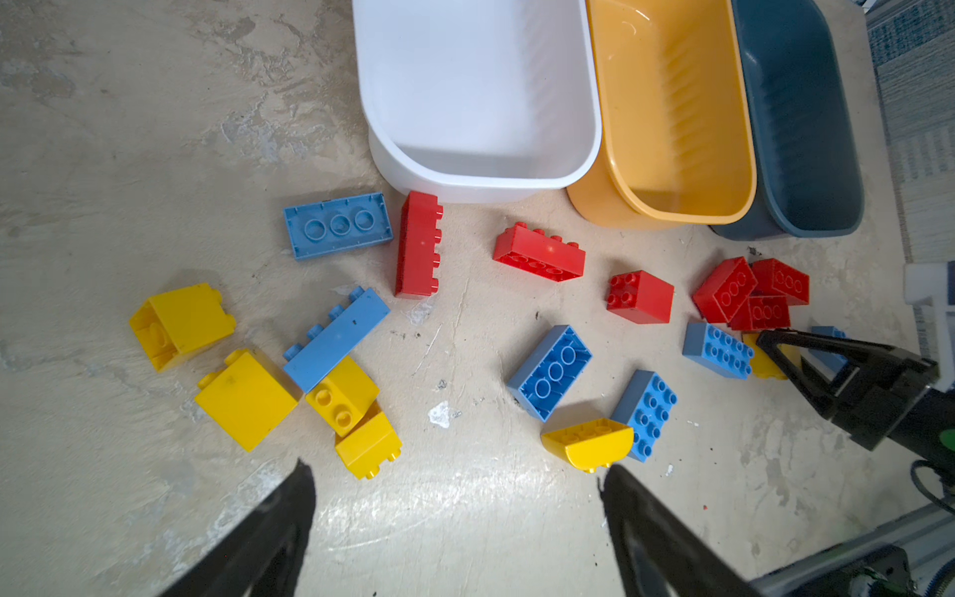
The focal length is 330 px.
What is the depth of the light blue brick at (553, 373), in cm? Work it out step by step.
True span ≈ 3.8 cm
Endpoints: (531, 355), (569, 386)
Span in pixels = √((569 - 531)² + (386 - 355)²) = 49 px
Distance = focal length × true span / span in pixels = 330 × 3.8 / 49 = 25.6 cm
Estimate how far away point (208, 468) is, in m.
0.193
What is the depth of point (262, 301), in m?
0.210
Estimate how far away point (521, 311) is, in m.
0.268
